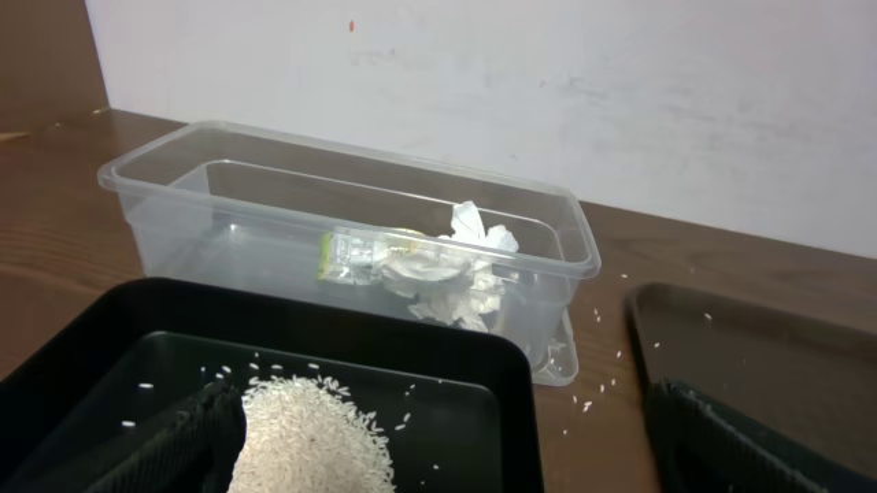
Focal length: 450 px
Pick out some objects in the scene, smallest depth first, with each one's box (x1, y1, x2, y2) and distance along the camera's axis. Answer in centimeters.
- white rice pile: [229, 377, 395, 493], 25.4 cm
- clear plastic container: [99, 122, 600, 385], 26.0 cm
- crumpled white tissue: [375, 201, 519, 331], 28.0 cm
- black tray: [0, 279, 543, 492], 29.0 cm
- dark brown tray: [628, 285, 877, 478], 36.4 cm

